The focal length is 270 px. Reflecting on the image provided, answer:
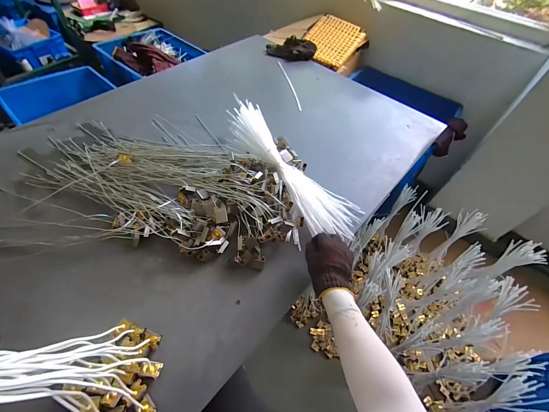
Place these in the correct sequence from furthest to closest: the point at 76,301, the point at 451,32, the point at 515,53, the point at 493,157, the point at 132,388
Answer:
1. the point at 493,157
2. the point at 451,32
3. the point at 515,53
4. the point at 76,301
5. the point at 132,388

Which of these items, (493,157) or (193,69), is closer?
(193,69)

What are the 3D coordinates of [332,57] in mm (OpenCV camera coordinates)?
(282, -717, 1285)

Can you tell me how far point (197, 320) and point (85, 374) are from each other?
0.229 meters

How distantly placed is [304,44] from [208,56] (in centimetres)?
47.1

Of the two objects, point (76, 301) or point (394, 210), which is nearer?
point (76, 301)

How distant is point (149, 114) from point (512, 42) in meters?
1.556

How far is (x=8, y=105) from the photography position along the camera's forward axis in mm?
1201

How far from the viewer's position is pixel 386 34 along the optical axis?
139.9cm

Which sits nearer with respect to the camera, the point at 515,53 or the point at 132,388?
the point at 132,388

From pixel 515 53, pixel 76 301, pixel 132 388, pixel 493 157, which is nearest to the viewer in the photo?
pixel 132 388

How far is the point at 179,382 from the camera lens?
1.574 ft

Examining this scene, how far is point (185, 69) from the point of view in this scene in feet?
4.138

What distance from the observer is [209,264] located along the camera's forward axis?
0.617m

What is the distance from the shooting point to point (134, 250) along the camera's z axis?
2.014 feet

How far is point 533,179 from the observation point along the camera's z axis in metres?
1.281

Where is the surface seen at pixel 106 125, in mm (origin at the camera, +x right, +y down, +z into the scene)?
(-582, -280, 922)

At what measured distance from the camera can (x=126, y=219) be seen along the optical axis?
0.625 metres

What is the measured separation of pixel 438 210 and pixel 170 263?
107.2 cm

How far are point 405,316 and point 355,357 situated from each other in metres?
1.071

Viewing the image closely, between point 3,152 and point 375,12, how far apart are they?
1641 millimetres

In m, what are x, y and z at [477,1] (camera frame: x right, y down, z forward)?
(0.939, -0.949, 1.234)

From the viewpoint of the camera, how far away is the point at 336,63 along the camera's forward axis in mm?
1273
